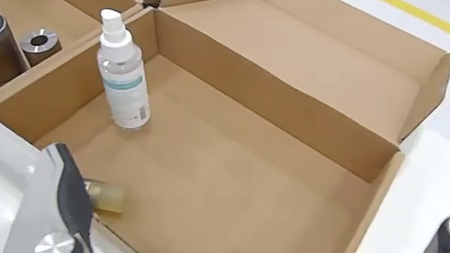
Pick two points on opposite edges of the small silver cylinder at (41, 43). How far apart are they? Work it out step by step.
Real size ~ 3.9 cm
Edge pixels: (23, 54), (57, 35)
Size in the image = sqrt((57 - 23)**2 + (54 - 35)**2) = 39 px
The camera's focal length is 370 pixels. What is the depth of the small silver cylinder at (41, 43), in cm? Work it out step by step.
Distance from the camera = focal length * real size / size in the image = 370 * 3.9 / 39 = 37.0 cm
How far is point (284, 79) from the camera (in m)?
0.395
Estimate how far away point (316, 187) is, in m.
0.394
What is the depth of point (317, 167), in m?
0.409
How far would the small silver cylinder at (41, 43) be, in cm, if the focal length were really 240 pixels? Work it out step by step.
Distance from the camera = focal length * real size / size in the image = 240 * 3.9 / 39 = 24.0 cm
